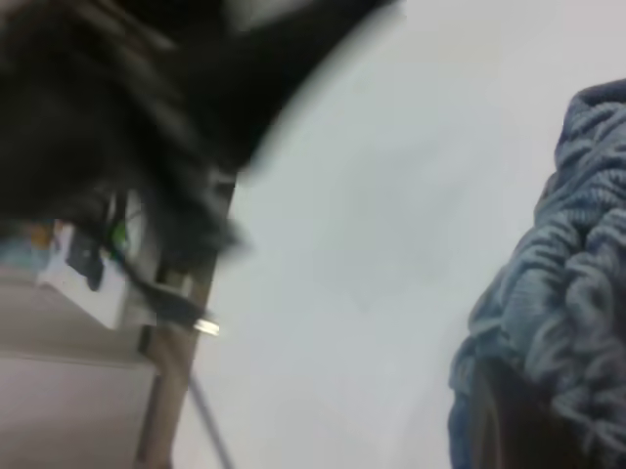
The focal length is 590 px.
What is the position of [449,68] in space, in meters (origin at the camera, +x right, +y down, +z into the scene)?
(0.120, -0.145, 0.507)

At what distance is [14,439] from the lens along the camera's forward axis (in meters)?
2.581

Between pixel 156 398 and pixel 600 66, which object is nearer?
pixel 600 66

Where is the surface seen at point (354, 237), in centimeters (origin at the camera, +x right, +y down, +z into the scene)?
(4.5, -0.1, 57.1)

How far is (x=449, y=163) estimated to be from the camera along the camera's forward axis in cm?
48.5

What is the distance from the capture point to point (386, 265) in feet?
1.718

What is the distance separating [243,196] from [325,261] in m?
0.227

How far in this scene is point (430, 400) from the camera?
1.485ft

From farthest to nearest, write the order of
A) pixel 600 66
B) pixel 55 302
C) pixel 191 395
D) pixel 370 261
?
pixel 55 302 → pixel 191 395 → pixel 370 261 → pixel 600 66

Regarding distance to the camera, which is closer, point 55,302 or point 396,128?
point 396,128

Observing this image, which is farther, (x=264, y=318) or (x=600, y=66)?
(x=264, y=318)

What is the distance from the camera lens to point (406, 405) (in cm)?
47.3

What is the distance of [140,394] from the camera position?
2.801 metres

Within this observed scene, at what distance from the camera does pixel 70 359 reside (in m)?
2.642

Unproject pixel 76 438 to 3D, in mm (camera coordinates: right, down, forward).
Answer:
(-1043, 902, 2718)

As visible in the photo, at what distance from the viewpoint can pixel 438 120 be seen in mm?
504

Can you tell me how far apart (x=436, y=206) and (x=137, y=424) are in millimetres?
2683

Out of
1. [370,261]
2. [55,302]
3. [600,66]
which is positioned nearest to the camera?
[600,66]

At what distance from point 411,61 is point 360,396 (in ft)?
1.010

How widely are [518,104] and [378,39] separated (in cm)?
21.2

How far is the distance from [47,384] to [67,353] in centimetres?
15.9

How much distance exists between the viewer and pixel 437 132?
50.3 cm

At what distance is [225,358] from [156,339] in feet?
7.626
